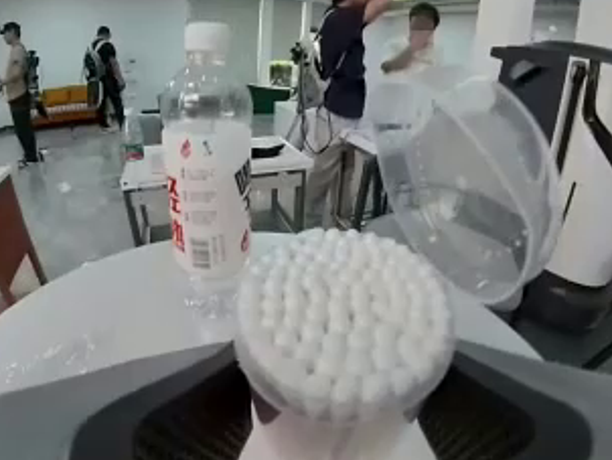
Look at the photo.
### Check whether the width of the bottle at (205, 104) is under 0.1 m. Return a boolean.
True

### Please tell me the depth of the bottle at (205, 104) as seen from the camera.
Around 18.3 cm.

